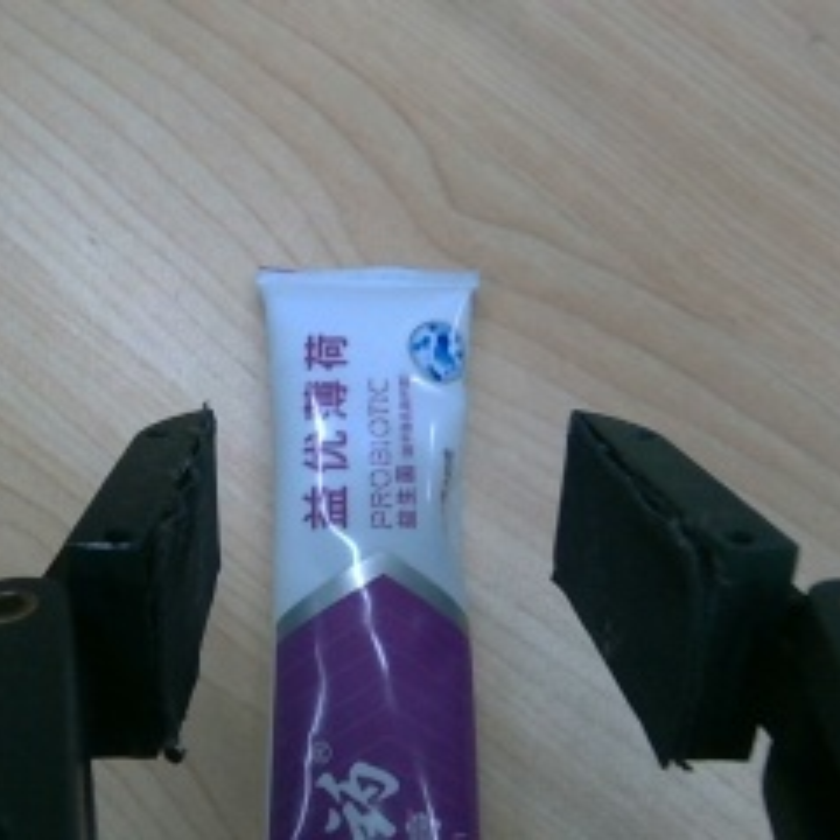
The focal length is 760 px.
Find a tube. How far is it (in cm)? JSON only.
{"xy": [369, 323], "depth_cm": 15.0}
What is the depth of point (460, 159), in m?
0.176
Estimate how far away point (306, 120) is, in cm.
17.9
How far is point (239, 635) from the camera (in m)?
0.145
